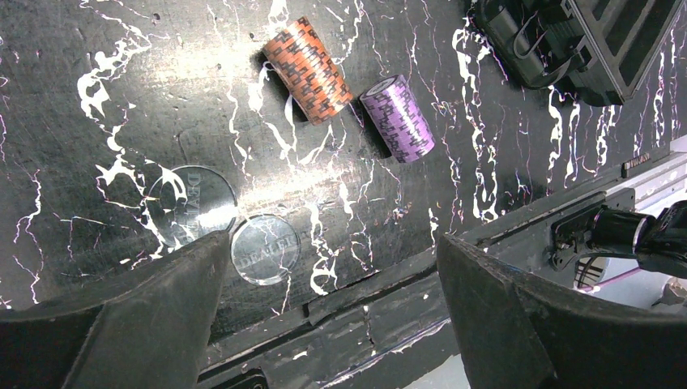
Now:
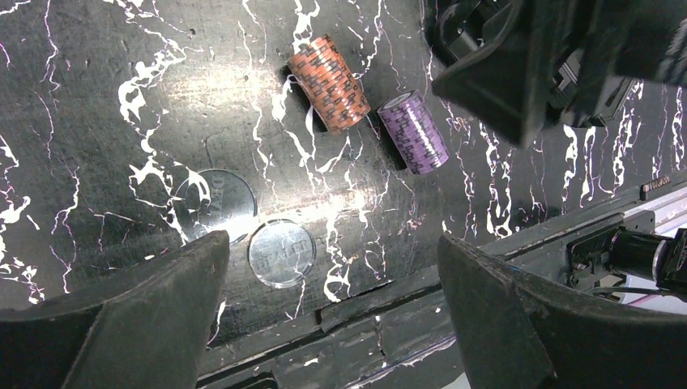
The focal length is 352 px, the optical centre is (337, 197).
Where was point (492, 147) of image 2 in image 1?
[478, 131]
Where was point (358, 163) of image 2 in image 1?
[341, 152]
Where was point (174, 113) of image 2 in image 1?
[142, 107]
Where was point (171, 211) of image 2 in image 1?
[145, 211]
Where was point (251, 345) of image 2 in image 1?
[238, 342]
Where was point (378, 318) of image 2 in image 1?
[366, 307]
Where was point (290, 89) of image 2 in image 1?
[267, 77]
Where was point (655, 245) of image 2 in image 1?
[636, 223]
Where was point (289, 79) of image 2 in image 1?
[265, 66]
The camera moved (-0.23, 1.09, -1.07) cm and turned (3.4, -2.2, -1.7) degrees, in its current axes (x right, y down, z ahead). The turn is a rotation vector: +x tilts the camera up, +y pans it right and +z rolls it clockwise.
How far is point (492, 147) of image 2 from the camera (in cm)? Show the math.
In image 1: (478, 131)
Lens distortion: small
With the camera's turn undone = (478, 131) rotated by (-3.4, 2.2, 1.7) degrees = (494, 156)
Parallax in y = 156 - 147 = 9 px, too small to triangulate
Estimated depth ≈ 39.1 cm
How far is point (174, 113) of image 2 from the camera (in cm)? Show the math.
In image 1: (142, 107)
Lens distortion: small
With the camera's turn undone = (142, 107) rotated by (-3.4, 2.2, 1.7) degrees = (164, 125)
Parallax in y = 125 - 113 = 12 px
Pixels from centre = 125 - 197 = -72 px
Depth = (focal length · move down - pixels from centre · move ahead) / parallax = (352 · 1.09 - (-72) · (-1.07)) / 12 = (383.68 - 77.04) / 12 = 306.64 / 12 = 25.6 cm
